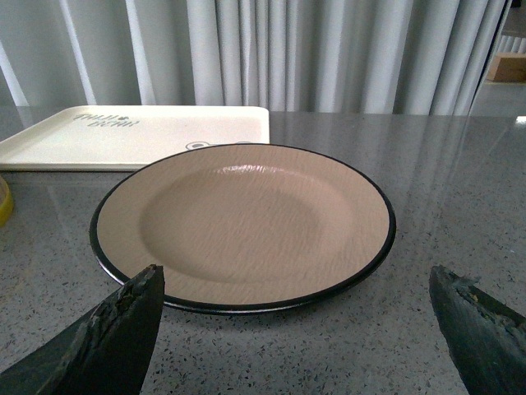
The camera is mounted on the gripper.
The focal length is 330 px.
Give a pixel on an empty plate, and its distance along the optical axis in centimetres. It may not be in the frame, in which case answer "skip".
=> (361,263), 20 cm
